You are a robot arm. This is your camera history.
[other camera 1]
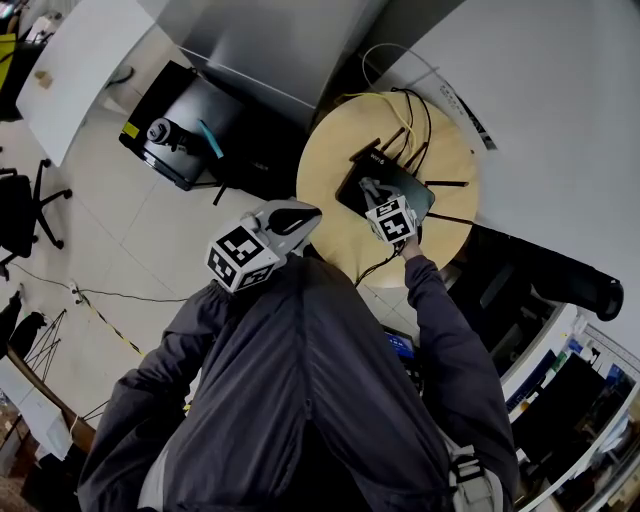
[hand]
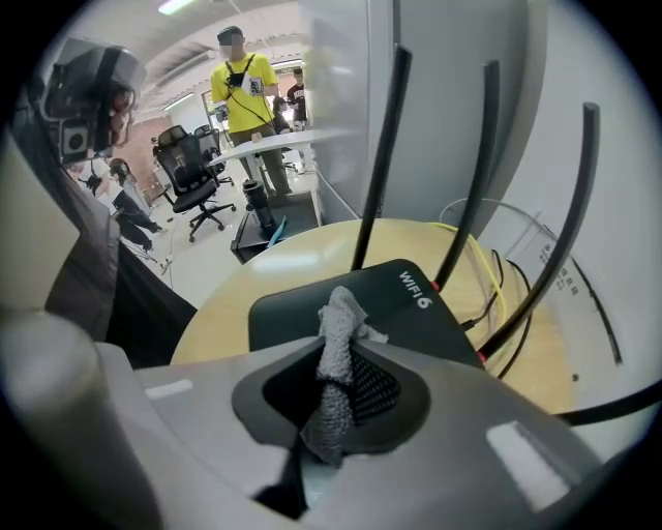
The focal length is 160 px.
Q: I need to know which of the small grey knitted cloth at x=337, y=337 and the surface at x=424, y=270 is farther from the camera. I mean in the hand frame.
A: surface at x=424, y=270
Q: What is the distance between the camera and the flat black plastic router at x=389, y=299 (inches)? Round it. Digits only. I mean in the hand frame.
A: 5
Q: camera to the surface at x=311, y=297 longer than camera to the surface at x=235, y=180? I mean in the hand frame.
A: no
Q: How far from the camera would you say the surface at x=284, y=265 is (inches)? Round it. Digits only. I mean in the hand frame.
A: 8
